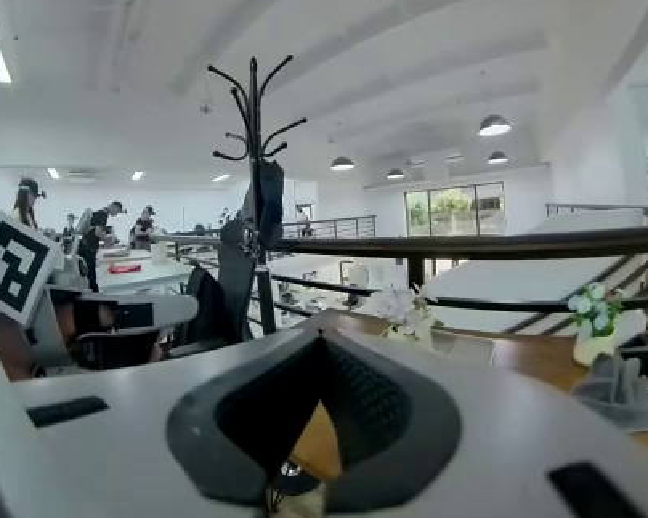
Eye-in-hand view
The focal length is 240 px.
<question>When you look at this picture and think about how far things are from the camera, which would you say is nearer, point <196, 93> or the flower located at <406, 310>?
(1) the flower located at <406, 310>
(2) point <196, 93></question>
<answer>1</answer>
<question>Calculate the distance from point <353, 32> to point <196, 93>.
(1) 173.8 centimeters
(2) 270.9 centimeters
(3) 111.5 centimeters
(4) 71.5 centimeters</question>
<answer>2</answer>
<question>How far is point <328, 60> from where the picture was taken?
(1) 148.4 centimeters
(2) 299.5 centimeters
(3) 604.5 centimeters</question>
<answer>2</answer>
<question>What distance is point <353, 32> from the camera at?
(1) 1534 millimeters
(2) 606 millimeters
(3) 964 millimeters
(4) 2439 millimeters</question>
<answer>4</answer>
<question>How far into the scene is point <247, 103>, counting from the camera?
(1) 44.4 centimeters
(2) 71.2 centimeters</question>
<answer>2</answer>
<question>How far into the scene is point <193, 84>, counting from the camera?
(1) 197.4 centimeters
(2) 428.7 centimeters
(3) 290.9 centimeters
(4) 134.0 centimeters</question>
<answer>3</answer>
